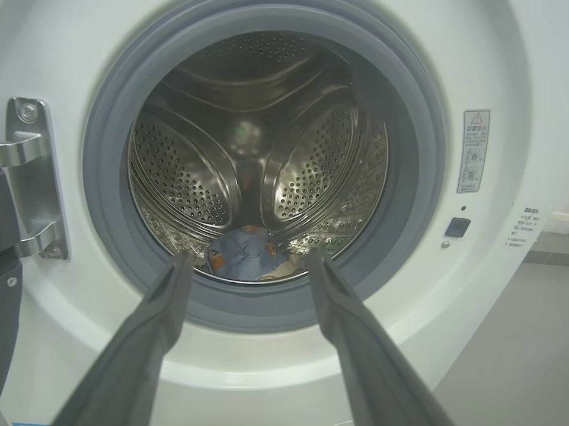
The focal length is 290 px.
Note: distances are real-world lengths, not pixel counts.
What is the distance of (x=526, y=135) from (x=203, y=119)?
16.89 inches

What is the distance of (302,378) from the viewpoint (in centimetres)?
37.4

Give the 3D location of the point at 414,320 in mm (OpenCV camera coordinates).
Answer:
(152, 127, 360)

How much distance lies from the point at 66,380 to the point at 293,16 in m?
0.405

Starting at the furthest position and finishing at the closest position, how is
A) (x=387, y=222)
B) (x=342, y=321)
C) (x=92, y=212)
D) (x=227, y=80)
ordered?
(x=227, y=80) > (x=387, y=222) > (x=92, y=212) > (x=342, y=321)

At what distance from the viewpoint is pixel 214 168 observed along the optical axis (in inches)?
21.50

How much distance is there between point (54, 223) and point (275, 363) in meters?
0.294

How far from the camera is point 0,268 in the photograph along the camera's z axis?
7.09 inches

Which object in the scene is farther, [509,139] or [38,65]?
[509,139]

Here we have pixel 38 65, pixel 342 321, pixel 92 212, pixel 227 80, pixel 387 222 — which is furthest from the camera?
pixel 227 80

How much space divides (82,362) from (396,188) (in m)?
0.365

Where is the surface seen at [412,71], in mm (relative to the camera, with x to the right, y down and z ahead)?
(97, -108, 226)

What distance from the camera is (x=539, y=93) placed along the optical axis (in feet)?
0.791

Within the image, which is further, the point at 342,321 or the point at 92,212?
the point at 92,212

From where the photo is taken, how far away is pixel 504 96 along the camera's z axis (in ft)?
0.822

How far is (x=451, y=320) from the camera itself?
0.364 m

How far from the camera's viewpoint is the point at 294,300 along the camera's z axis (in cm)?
34.9

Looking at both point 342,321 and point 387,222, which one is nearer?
point 342,321

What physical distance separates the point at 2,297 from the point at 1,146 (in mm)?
106

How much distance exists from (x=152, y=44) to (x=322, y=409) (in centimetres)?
47.4

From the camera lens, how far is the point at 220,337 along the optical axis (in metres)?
0.330

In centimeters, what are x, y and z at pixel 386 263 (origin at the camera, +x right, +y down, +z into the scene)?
(10.8, 5.4, 32.2)

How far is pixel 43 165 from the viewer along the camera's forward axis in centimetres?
19.4
